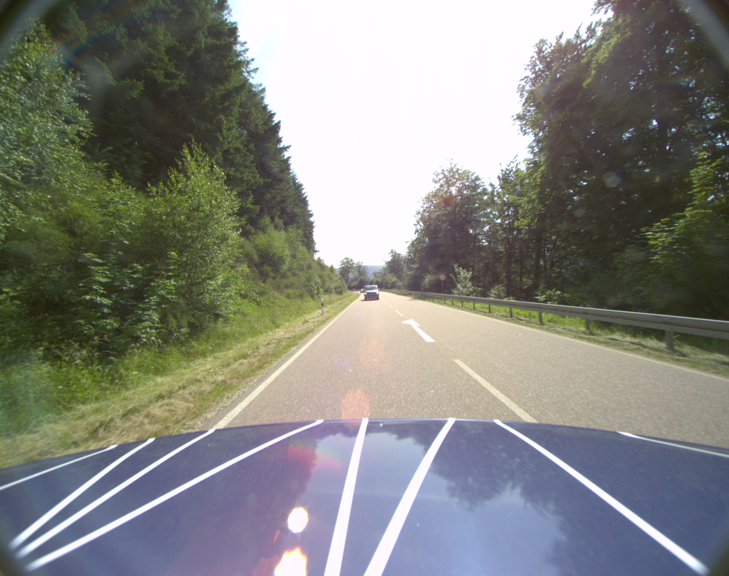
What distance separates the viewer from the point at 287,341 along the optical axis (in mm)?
8493

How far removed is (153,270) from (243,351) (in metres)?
3.49

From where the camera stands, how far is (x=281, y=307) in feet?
55.9

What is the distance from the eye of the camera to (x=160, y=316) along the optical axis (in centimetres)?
646

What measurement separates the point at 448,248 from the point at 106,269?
5057 centimetres

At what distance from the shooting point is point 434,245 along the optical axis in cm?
5850

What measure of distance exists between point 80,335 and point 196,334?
3228 millimetres

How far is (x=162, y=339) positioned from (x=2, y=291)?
2754 mm

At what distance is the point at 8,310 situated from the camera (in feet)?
15.7

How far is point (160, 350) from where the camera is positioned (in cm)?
624

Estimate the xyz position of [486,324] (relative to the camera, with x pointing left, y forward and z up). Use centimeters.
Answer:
(-492, 1043, -136)

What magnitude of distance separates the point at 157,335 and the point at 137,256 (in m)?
2.22

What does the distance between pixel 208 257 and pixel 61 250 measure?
3.11m

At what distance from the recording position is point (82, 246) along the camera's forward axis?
641 centimetres

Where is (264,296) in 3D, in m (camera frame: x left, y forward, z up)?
(6.80, 17.14, -0.39)

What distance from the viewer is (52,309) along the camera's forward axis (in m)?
5.39

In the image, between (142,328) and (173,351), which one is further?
(173,351)

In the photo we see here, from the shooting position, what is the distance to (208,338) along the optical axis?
27.4ft

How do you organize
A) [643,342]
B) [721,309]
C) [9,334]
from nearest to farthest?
[9,334], [643,342], [721,309]

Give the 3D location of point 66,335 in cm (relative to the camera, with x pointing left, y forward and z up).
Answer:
(580, 496, -87)

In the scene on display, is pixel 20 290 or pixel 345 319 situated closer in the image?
pixel 20 290

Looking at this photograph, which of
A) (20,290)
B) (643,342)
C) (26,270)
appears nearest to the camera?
(20,290)

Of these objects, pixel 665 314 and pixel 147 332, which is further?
pixel 665 314
